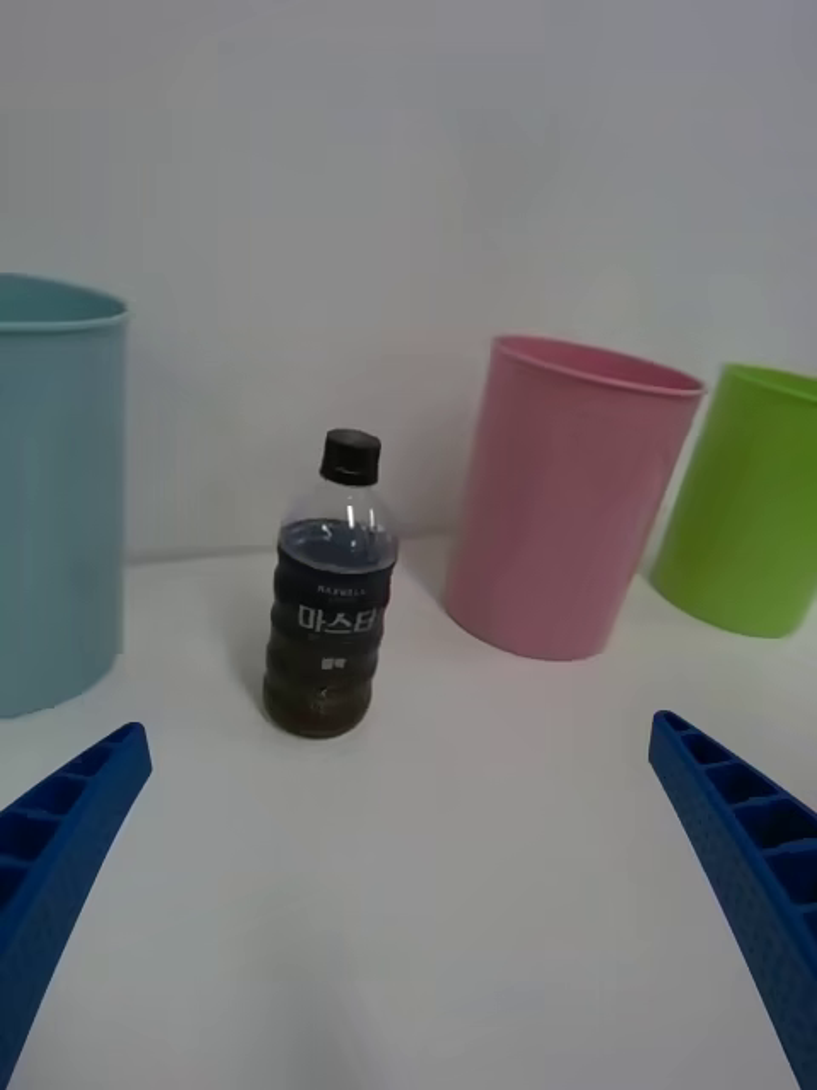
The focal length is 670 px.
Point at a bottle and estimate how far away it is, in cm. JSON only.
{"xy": [332, 586], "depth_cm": 35.7}
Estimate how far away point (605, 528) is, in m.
0.483
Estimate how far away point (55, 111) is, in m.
0.403
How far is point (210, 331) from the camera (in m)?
0.504
